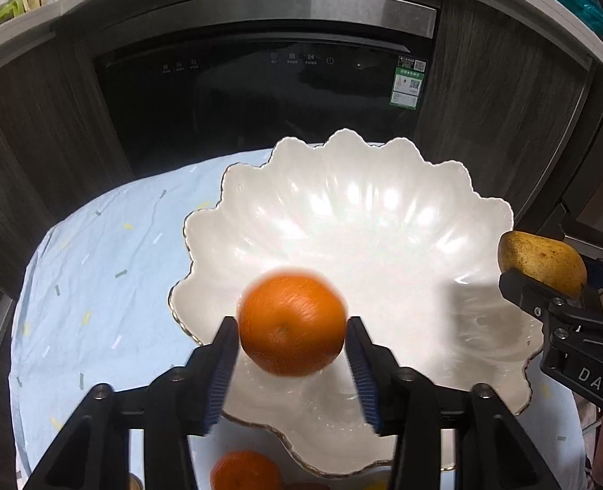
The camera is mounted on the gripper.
is pixel [312, 174] behind pixel [257, 443] depth-wise
Answer:
Yes.
Say which is more distant from the camera: pixel [166, 189] or pixel [139, 269].
Answer:
Pixel [166, 189].
how far away is pixel [493, 257] from the camera in this shot
Answer:
0.21 meters.
Please tell me the depth of pixel [154, 299] as seen from the camera.
Answer:
0.21 meters.
What's the range from the camera to pixel [153, 237]?
Answer:
0.26 meters.
Distance of pixel [153, 237] relative to pixel [493, 257]?
Answer:
0.34 meters.
Distance, pixel [154, 299] to pixel [257, 443]?
Answer:
0.15 meters.
